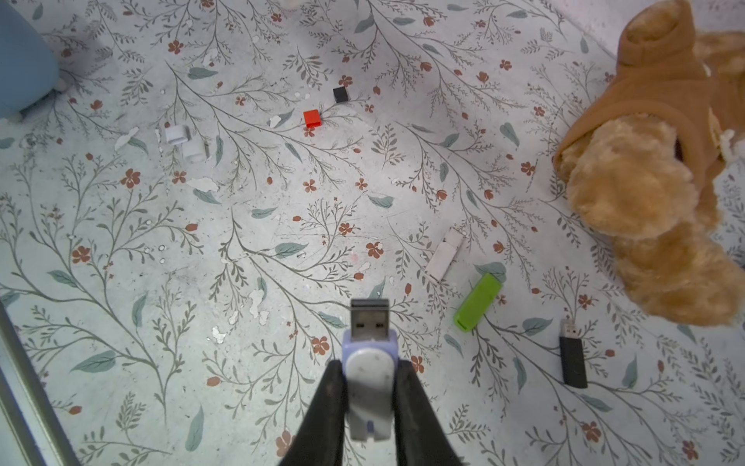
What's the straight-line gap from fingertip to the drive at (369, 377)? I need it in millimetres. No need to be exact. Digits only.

10

